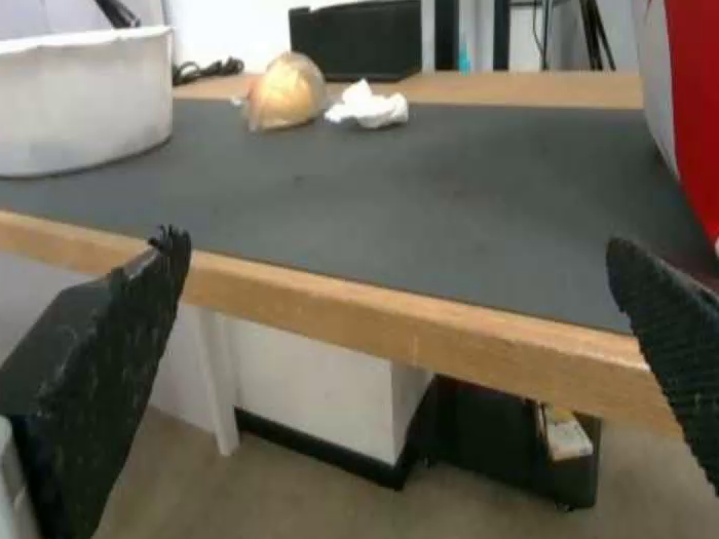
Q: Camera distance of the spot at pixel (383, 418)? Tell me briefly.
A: 119.6 cm from the camera.
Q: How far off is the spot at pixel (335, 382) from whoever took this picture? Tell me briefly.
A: Looks like 123.8 cm.
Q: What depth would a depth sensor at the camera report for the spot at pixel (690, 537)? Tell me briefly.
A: Its depth is about 111.5 cm.
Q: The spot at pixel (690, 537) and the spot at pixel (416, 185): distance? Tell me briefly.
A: 112.8 cm or so.
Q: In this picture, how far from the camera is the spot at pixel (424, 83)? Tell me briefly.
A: Close to 78.8 cm.
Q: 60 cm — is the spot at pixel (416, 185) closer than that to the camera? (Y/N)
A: Y
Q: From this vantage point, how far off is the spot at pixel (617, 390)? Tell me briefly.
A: I'd say 19.1 cm.
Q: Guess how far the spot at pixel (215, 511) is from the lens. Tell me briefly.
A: Estimated at 127.8 cm.
